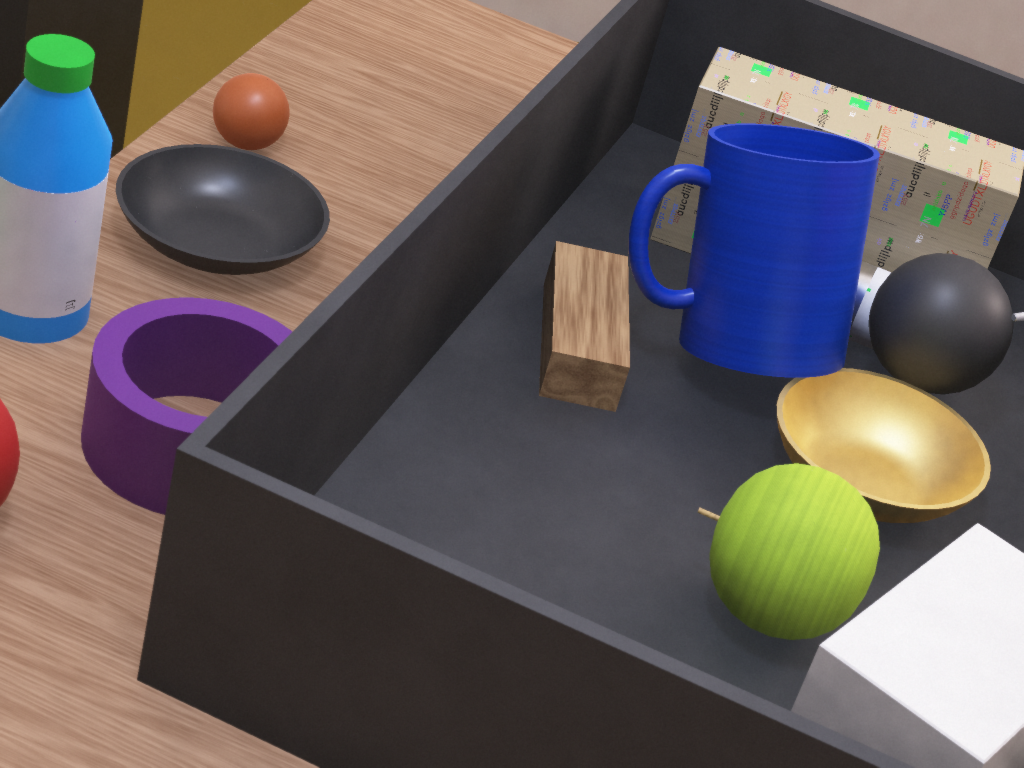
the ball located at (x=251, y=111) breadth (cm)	4.1
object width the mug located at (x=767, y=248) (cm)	11.7
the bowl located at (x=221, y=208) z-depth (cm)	110.9
